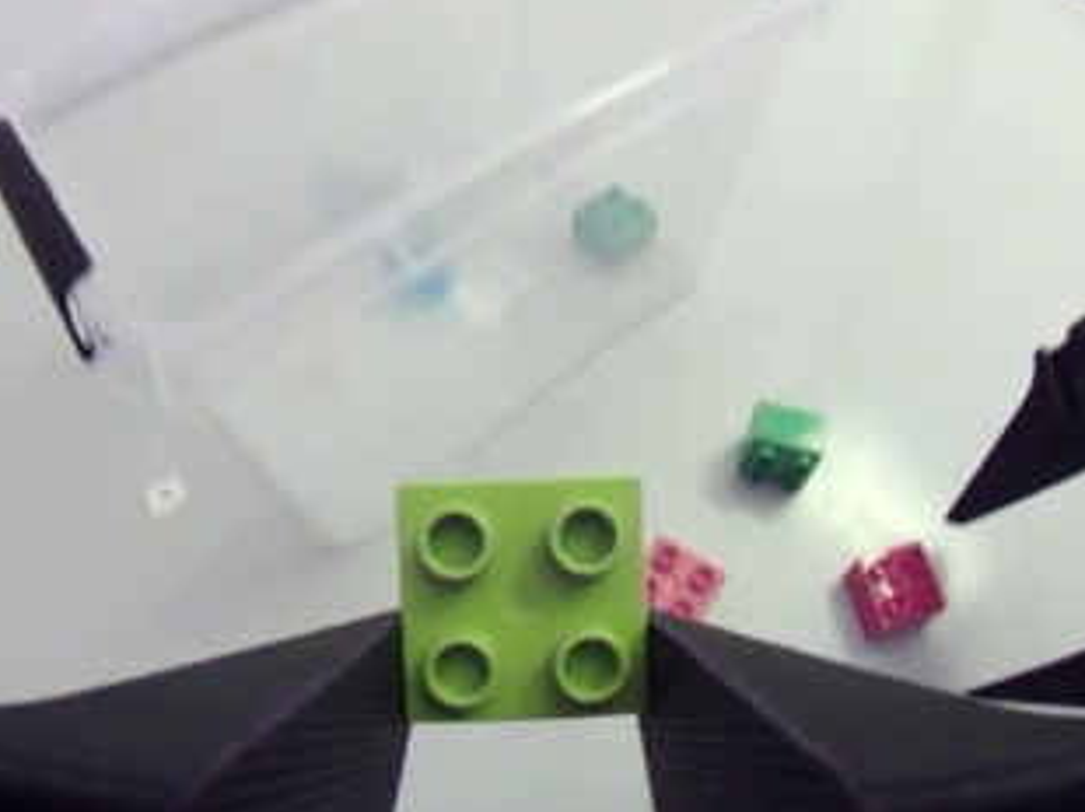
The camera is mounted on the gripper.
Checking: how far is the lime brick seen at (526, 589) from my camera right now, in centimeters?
Approximately 10.2 cm.
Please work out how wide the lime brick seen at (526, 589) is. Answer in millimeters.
Approximately 32 mm.
